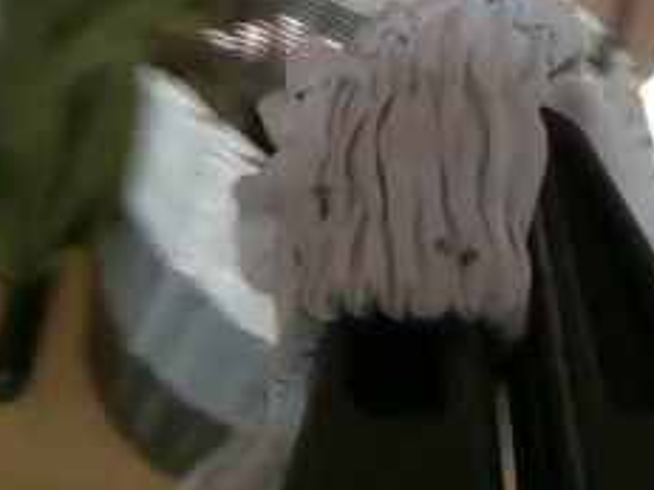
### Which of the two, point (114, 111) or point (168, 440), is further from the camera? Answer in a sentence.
That would be point (168, 440).

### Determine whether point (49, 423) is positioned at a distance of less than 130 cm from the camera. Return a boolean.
true

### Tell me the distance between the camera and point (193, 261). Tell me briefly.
59.3 cm from the camera.

